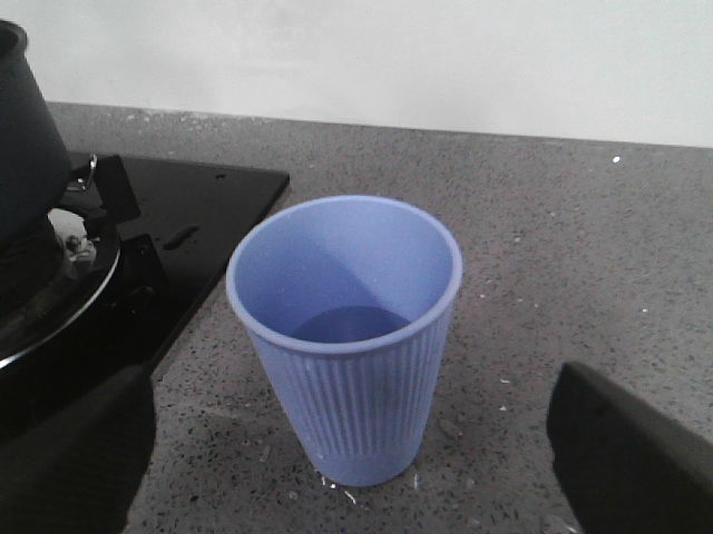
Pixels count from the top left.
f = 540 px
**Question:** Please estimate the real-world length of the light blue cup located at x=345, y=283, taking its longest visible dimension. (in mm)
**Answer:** 106 millimetres

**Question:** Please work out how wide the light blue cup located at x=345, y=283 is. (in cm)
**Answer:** 7.3 centimetres

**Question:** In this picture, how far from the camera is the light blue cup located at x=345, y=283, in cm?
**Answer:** 23.7 centimetres

